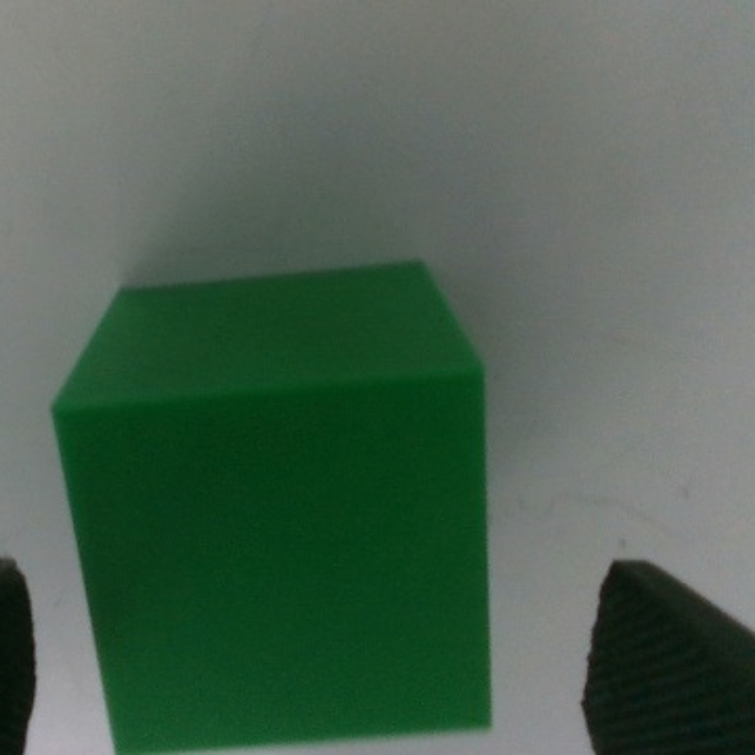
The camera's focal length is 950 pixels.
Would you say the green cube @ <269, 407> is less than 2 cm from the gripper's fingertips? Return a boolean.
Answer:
False
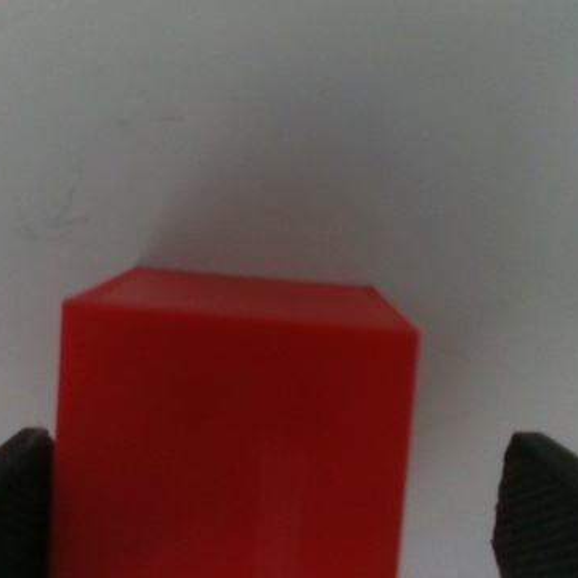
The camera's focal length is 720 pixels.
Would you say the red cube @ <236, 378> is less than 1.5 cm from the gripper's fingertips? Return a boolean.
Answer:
False
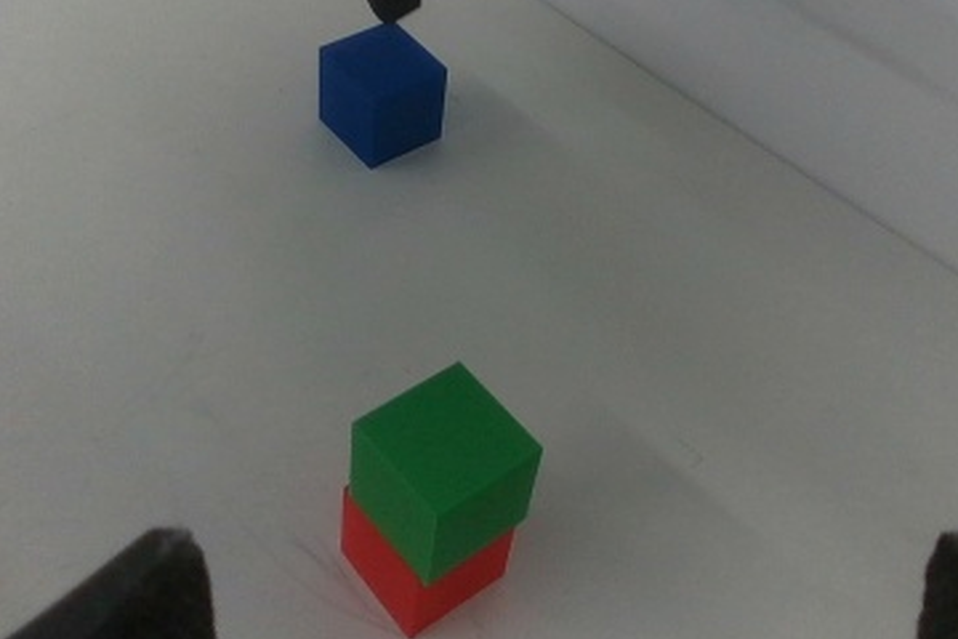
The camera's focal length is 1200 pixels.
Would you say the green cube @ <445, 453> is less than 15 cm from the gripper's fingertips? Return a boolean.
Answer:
False
